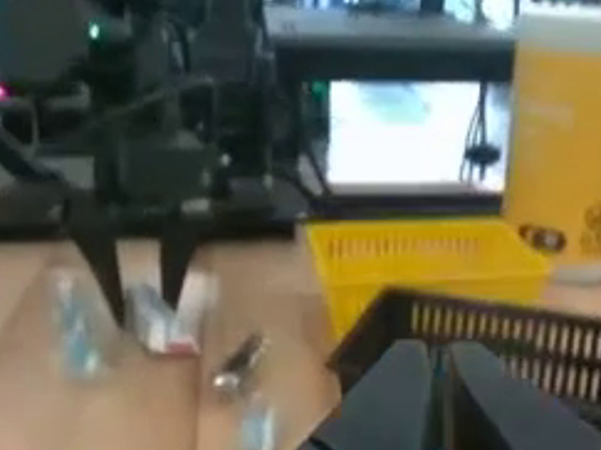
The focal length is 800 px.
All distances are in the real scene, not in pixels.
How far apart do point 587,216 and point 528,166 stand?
0.201ft

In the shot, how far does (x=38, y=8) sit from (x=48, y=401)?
227 mm

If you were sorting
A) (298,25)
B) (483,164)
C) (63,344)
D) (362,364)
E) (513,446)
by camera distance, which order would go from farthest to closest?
(483,164) > (298,25) > (63,344) > (362,364) > (513,446)

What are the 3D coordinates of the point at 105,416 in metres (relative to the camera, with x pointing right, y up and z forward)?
(-0.108, -0.107, 0.457)

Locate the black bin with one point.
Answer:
(518,352)

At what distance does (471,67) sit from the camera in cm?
108.4

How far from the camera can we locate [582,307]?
59.2 cm

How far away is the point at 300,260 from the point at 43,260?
0.212 meters

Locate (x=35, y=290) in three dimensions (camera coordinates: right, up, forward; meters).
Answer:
(-0.197, -0.050, 0.623)

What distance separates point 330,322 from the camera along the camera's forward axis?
566 millimetres

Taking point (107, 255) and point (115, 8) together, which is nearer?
point (115, 8)

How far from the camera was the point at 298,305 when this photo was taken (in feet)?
1.957

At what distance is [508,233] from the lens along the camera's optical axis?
1.935 feet

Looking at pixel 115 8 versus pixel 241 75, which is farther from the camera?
pixel 241 75

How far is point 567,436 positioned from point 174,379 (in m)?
0.440

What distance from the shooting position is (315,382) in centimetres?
49.1

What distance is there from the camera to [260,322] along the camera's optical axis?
570 mm

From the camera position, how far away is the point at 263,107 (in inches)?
27.76
